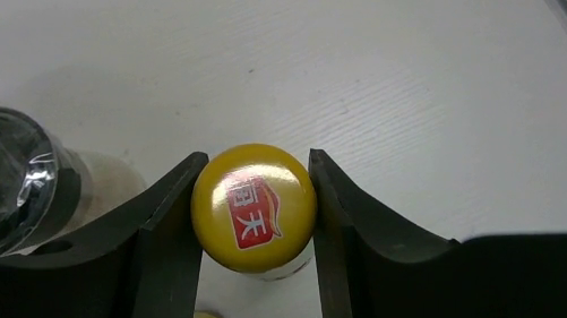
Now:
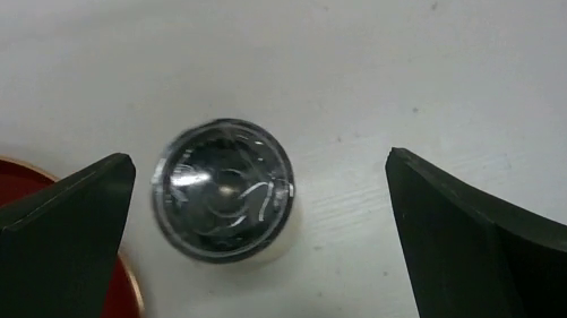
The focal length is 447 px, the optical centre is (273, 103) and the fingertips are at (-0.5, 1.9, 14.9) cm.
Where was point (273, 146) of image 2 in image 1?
[32, 128]
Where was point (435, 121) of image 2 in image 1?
[270, 79]
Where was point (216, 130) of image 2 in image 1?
out of view
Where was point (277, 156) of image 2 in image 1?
[35, 137]
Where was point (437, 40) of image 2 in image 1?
out of view
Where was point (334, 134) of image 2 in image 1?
[173, 109]
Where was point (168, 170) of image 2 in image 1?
out of view
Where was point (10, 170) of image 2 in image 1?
out of view
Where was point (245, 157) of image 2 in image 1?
out of view
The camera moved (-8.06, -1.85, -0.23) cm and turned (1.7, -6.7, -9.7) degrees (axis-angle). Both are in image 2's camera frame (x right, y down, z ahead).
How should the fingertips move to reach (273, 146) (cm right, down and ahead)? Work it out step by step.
Match in image 1: (32, 128)
Lens distortion: small
Corrected for the turn = (32, 128) rotated by (-1.7, 6.7, 9.7) degrees = (94, 105)
Disparity in x = 94 - 273 = -179 px
Pixels from centre = 94 - 273 = -179 px
Depth = (focal length · move right - pixels from centre · move ahead) / disparity = (447 · (-8.06) - (-179) · (-0.23)) / (-179) = (-3602.82 - 41.17) / (-179) = -3643.99 / (-179) = 20.4 cm
Right of the camera = (x - centre x) · depth / focal length = (273 - 273) · 20.4 / 447 = 0.0 cm
Down from the camera = (y - centre y) · depth / focal length = (146 - 103) · 20.4 / 447 = 2.0 cm
From the fingertips = (right, down, depth) - fingertips = (0.0, 2.0, 20.4) - (-0.5, 1.9, 14.9) = (0.5, 0.1, 5.5) cm
Would the fingertips close on that exact spot? no
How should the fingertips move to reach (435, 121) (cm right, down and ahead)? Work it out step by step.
Match in image 1: (270, 79)
Lens distortion: small
Corrected for the turn = (270, 79) rotated by (-1.7, 6.7, 9.7) degrees = (325, 96)
Disparity in x = 325 - 435 = -110 px
Pixels from centre = 325 - 273 = 52 px
Depth = (focal length · move right - pixels from centre · move ahead) / disparity = (447 · (-8.06) - 52 · (-0.23)) / (-110) = (-3602.82 - (-11.96)) / (-110) = -3590.86 / (-110) = 32.6 cm
Right of the camera = (x - centre x) · depth / focal length = (435 - 273) · 32.6 / 447 = 11.8 cm
Down from the camera = (y - centre y) · depth / focal length = (121 - 103) · 32.6 / 447 = 1.3 cm
From the fingertips = (right, down, depth) - fingertips = (11.8, 1.3, 32.6) - (-0.5, 1.9, 14.9) = (12.3, -0.6, 17.7) cm
Would the fingertips close on that exact spot? no
